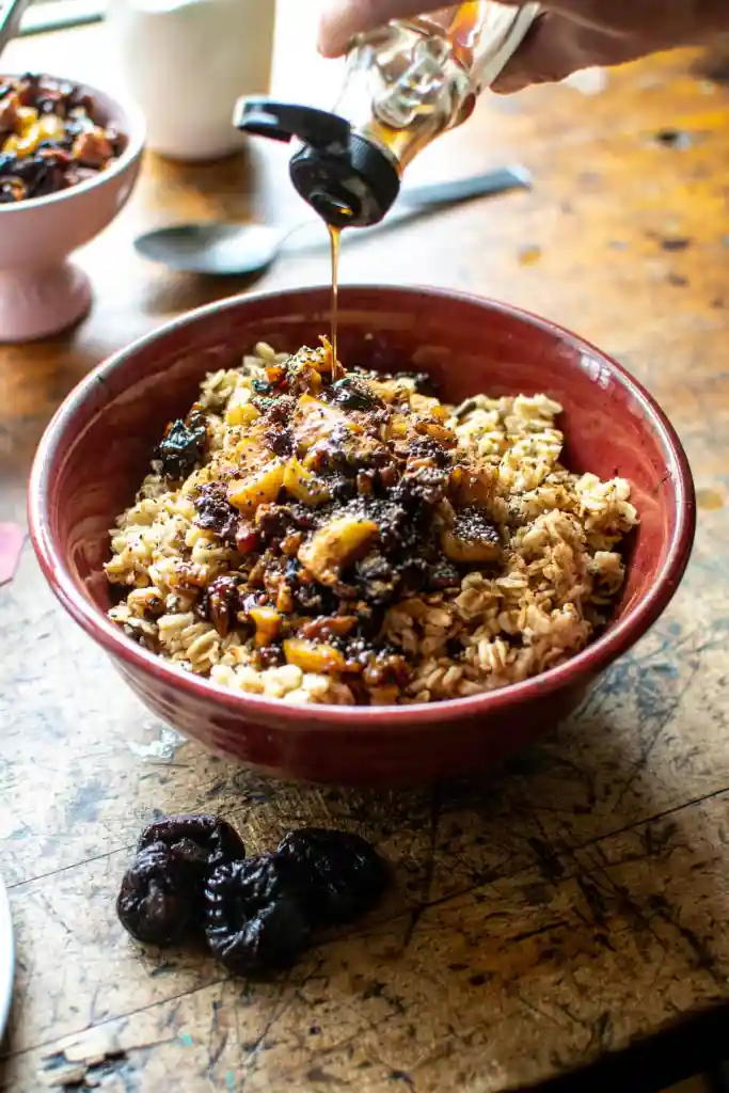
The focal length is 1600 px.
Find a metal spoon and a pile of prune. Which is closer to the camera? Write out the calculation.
Metal spoon: pixel (269, 241), depth: about 63.7 cm
Pile of prune: pixel (246, 890), depth: about 40.2 cm
Depths: 40.2 < 63.7
Closer: pile of prune
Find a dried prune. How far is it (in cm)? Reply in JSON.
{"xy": [255, 916], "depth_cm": 39.8}
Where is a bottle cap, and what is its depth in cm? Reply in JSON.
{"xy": [326, 160], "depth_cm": 39.9}
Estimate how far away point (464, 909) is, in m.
0.410
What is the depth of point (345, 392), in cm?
44.7
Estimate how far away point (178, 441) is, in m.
0.472
